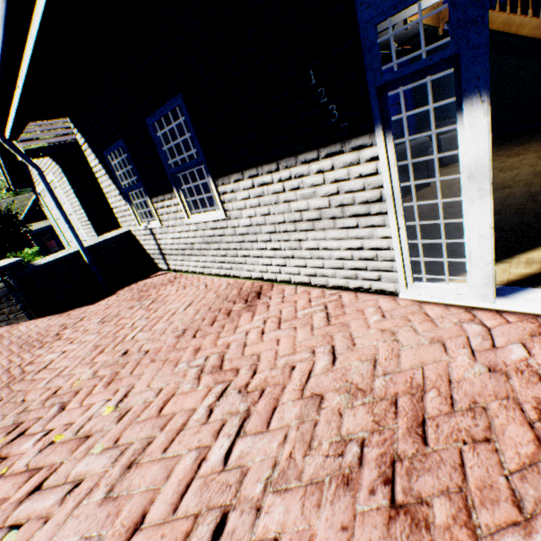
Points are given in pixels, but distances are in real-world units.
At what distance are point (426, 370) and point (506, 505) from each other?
0.82 m

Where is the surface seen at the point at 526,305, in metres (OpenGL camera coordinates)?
(1.92, -0.26, -2.15)

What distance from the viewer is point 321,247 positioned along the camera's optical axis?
318 centimetres

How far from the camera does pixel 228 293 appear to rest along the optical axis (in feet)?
13.9

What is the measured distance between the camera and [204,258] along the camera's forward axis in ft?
16.3

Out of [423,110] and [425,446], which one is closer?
[425,446]

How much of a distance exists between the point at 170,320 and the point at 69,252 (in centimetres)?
345

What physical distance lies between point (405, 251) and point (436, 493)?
5.90ft

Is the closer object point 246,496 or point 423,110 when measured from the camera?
point 246,496

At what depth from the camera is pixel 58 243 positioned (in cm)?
3588

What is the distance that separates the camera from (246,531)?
1.44 m

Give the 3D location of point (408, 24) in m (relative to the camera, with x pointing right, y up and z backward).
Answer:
(2.78, 4.96, -5.66)

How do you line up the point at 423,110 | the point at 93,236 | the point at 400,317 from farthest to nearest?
the point at 423,110, the point at 93,236, the point at 400,317

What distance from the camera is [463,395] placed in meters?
1.78

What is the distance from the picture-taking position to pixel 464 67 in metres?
1.74

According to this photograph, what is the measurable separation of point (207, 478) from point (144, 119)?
4525 millimetres

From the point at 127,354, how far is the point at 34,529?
1.75 meters

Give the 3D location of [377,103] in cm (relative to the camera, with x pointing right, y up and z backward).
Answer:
(81, 127, -214)

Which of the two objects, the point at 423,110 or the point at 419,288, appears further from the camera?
the point at 423,110

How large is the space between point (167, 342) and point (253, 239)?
5.49ft

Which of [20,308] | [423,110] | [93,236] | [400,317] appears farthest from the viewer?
[423,110]

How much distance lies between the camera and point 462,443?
5.02ft

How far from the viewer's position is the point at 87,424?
2.46m
